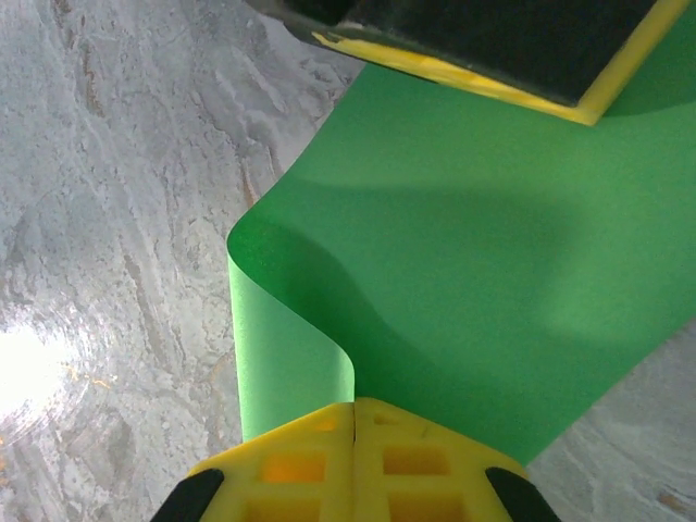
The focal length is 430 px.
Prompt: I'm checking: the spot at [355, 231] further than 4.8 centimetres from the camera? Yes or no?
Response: Yes

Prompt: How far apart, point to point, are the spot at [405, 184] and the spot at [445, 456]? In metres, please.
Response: 0.066

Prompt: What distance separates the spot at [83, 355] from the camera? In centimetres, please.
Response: 16.4

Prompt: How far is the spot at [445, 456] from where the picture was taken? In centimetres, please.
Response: 6.9

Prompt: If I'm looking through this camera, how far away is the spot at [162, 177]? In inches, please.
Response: 6.0

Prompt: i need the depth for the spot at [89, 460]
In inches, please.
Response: 6.3

